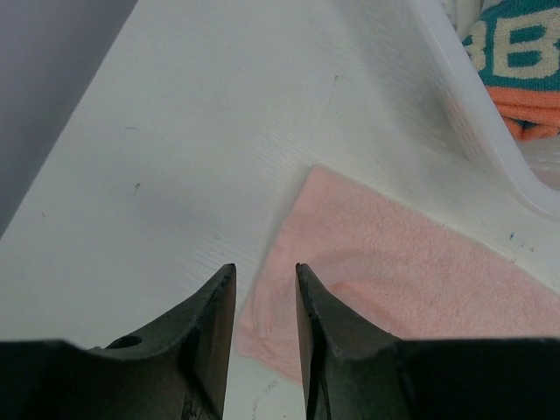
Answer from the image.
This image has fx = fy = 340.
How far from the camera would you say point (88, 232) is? ~28.3 cm
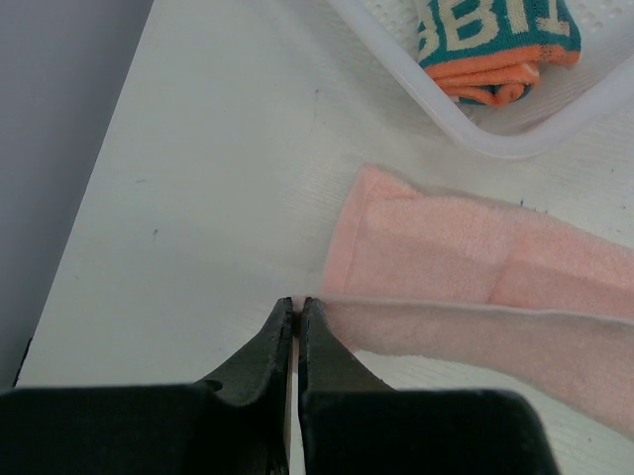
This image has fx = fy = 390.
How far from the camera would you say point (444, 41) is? ~25.8 cm
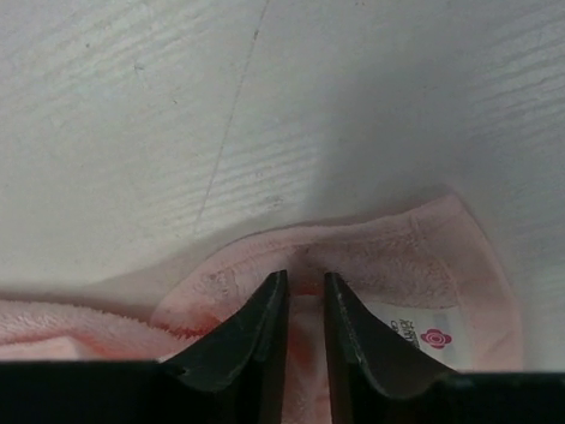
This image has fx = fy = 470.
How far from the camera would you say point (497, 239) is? ~13.0 cm
